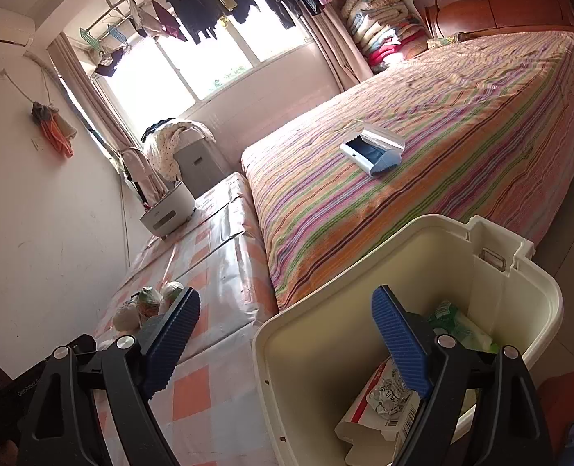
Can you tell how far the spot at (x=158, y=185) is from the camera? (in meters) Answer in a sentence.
The depth of the spot at (x=158, y=185) is 1.715 m.
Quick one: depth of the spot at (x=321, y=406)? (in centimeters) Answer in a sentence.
Measured from the camera, the spot at (x=321, y=406) is 21.0 cm away.
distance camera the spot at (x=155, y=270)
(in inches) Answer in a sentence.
Relative to the camera, the spot at (x=155, y=270) sits at a depth of 24.8 in.
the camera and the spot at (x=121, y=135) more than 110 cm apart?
yep
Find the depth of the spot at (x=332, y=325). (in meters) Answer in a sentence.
The z-distance from the camera to the spot at (x=332, y=325) is 0.229 m.
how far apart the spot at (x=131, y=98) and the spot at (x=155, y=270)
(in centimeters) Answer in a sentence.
The segment joining the spot at (x=131, y=98) and the spot at (x=155, y=270) has a length of 254.8 cm.
